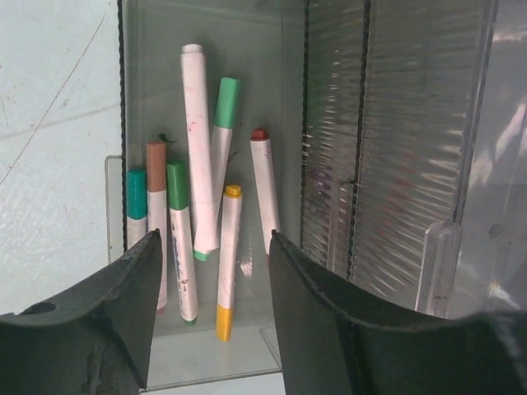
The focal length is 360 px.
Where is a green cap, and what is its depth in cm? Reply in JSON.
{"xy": [227, 102], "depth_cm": 22.0}
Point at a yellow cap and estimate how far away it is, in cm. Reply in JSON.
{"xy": [225, 313], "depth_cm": 26.9}
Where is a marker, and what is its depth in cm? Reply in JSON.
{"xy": [179, 197], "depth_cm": 23.2}
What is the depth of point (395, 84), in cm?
12.2
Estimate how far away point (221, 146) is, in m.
0.228
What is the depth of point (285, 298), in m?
0.108
